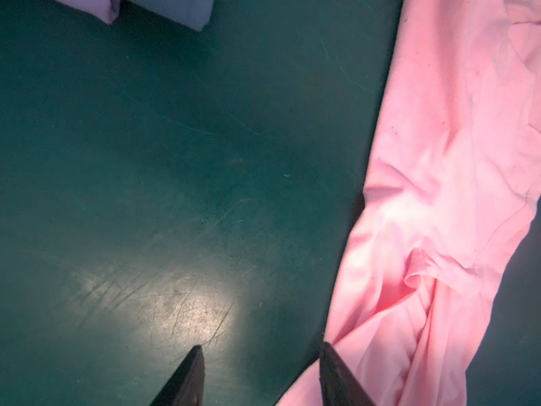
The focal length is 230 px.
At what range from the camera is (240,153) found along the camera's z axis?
17.4 cm

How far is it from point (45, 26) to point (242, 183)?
0.147 m

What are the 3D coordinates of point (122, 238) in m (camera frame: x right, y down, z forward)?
(-0.108, 0.024, 0.161)

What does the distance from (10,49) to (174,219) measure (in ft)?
0.429

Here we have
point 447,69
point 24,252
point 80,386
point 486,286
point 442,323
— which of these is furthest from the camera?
point 486,286

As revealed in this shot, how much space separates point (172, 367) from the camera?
0.612 feet

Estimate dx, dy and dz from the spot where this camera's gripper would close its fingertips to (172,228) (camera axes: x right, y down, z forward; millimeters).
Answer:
(-70, -35, 76)

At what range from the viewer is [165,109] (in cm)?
15.6

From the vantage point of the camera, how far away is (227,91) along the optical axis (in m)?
0.165

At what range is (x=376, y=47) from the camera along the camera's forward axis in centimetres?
19.1

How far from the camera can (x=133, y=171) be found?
0.513 feet

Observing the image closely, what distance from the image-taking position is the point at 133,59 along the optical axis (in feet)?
0.480

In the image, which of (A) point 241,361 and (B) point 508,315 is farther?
(B) point 508,315

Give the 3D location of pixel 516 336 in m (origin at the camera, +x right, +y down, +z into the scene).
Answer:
(0.327, 0.166, 0.309)

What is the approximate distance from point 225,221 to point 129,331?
111mm

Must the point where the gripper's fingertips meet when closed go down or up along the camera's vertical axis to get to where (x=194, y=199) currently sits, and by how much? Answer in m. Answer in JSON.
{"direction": "up", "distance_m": 0.055}

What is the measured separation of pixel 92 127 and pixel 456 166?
12.03 inches

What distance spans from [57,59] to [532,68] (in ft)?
1.279

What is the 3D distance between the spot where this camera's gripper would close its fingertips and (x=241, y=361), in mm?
140

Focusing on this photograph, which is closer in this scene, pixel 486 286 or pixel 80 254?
pixel 80 254

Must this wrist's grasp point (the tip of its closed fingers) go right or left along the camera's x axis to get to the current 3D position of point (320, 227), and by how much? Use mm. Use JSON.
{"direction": "right", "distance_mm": 48}

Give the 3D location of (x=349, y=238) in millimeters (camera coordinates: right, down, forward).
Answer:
(72, 30, 210)

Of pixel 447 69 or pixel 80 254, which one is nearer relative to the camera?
pixel 80 254

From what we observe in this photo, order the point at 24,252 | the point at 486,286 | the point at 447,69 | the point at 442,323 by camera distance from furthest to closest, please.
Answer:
the point at 486,286 > the point at 442,323 > the point at 447,69 > the point at 24,252

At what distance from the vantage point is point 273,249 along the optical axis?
194 millimetres

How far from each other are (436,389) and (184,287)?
0.287 metres

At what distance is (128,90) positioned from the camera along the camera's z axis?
148 millimetres
